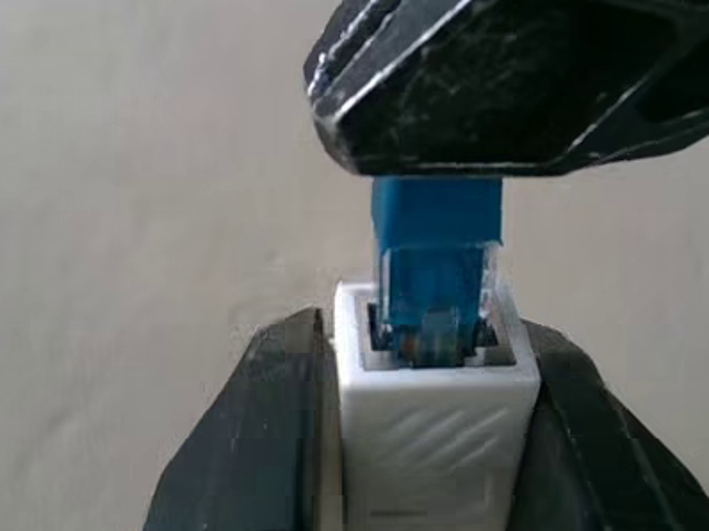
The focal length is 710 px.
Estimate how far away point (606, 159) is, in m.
0.061
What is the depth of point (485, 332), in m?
0.076
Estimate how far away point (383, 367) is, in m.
0.075
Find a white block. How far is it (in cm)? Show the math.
Location: (431, 437)
Endpoints: (340, 433), (525, 426)
Apparent span = √((525 - 340)² + (433 - 426)²) = 185 px
True span ≈ 1.9 cm
Distance = focal length · true span / apparent span = 710 · 1.9 / 185 = 7.3 cm
